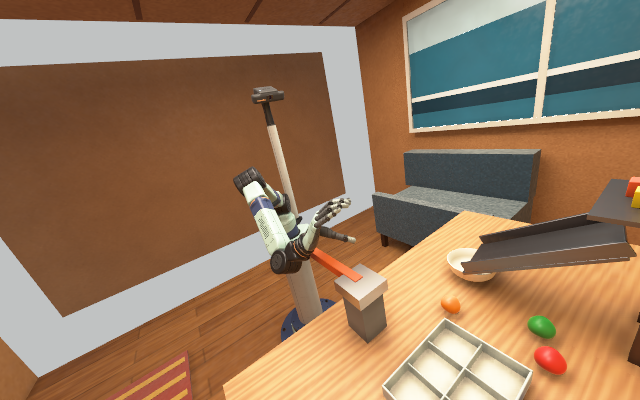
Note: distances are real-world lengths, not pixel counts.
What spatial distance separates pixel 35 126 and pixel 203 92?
1475 mm

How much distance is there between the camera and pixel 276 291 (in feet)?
6.782

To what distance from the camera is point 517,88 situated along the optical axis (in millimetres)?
1649

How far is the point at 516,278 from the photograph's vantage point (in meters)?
0.635

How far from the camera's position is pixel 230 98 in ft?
9.349

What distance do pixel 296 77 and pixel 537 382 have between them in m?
3.632

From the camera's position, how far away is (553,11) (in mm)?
1391

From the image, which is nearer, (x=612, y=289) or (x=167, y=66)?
(x=612, y=289)

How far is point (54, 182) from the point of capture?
84.57 inches

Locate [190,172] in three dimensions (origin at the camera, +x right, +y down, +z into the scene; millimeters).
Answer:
(-1579, -335, 2752)

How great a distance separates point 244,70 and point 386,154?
2120 millimetres

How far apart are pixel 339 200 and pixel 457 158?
1900 mm

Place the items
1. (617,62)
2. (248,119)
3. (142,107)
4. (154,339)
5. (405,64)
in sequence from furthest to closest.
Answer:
(248,119), (142,107), (405,64), (154,339), (617,62)

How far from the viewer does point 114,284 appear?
8.328 feet

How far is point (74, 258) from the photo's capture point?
7.608 feet

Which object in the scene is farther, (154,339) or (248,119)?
(248,119)

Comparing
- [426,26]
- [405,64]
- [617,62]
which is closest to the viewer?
[617,62]

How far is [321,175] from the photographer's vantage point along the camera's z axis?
382.1 centimetres

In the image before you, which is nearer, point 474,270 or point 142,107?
point 474,270

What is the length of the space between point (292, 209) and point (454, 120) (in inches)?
68.32

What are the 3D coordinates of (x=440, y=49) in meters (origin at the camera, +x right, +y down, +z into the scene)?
(1.051, -1.312, 1.967)

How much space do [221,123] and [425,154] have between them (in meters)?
2.425

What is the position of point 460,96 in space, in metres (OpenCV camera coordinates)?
(1.223, -0.901, 1.964)
